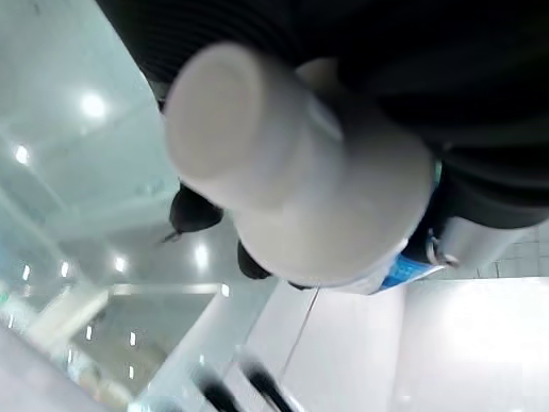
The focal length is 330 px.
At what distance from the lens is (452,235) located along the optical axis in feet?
0.310

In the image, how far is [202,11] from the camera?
6.9cm

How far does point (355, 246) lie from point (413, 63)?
3.7cm

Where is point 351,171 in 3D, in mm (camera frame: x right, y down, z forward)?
(16, -7, 70)

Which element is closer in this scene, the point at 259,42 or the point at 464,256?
the point at 259,42

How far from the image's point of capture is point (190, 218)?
12.1 centimetres

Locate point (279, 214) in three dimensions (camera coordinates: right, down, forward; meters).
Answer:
(0.001, 0.002, 0.069)

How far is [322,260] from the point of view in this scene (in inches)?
2.91

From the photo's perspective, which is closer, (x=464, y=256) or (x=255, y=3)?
(x=255, y=3)

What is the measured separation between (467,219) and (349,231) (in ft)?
0.135

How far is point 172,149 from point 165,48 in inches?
1.15

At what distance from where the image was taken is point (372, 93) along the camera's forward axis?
2.62 inches

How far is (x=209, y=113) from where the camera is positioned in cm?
6.3

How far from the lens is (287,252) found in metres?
0.076

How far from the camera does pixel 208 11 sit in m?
0.069

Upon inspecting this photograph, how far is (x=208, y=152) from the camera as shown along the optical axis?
63 millimetres

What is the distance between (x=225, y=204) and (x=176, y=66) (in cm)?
4.0

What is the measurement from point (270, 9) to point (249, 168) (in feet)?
0.106

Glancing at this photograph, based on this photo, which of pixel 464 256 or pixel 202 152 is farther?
pixel 464 256

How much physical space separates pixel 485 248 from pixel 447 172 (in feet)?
0.121

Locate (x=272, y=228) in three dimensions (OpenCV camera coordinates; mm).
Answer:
(0, 5, 73)
